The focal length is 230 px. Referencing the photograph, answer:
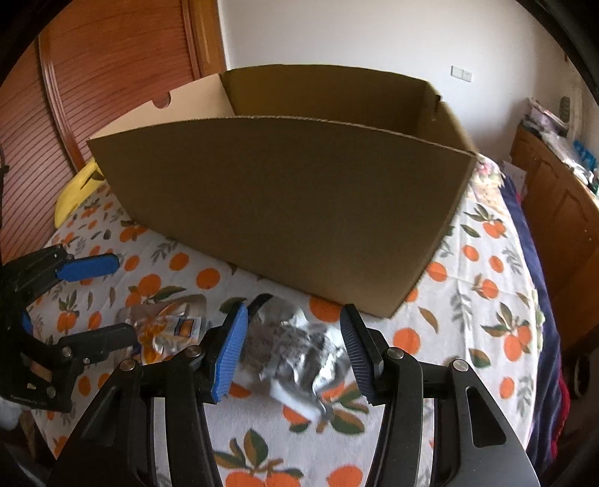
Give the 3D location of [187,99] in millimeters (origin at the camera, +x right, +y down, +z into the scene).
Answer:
(-143, -202, 242)

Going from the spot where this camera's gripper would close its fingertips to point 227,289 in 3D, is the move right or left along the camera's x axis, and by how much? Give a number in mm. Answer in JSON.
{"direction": "left", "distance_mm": 51}

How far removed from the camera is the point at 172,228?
0.606 feet

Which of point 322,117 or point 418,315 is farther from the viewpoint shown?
point 322,117

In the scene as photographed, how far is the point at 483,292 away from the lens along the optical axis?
0.477ft

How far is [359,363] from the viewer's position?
8.4 cm

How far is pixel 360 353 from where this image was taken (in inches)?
3.31

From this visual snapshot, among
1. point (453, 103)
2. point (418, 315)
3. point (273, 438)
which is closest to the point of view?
point (273, 438)

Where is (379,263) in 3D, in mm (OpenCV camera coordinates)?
(41, 7, 104)

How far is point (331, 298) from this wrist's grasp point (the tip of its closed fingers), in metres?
0.034

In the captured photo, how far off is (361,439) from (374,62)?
75.57 inches

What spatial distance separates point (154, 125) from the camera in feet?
0.303

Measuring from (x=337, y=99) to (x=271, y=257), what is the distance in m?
0.230

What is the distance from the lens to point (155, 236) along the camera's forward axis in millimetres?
215

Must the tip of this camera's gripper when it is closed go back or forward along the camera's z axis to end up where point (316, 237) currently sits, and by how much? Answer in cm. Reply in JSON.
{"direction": "back", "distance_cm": 1.9}

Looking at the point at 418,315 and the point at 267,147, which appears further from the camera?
the point at 418,315

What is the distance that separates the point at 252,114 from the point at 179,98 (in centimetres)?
11.9

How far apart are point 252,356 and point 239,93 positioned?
0.350m

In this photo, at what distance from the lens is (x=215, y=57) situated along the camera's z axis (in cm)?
136.5

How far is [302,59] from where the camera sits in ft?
4.476

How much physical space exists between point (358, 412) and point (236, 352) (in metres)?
0.082

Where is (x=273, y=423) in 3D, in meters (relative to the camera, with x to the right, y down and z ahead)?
(-0.012, 0.103, 0.107)

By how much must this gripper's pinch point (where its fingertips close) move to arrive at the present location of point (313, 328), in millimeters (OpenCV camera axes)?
(11, 14, 9)

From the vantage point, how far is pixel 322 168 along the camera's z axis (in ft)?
0.258

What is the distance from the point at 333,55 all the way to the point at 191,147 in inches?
73.19

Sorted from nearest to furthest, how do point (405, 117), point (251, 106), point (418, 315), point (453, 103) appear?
point (418, 315)
point (405, 117)
point (251, 106)
point (453, 103)

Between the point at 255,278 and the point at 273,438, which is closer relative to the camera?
the point at 273,438
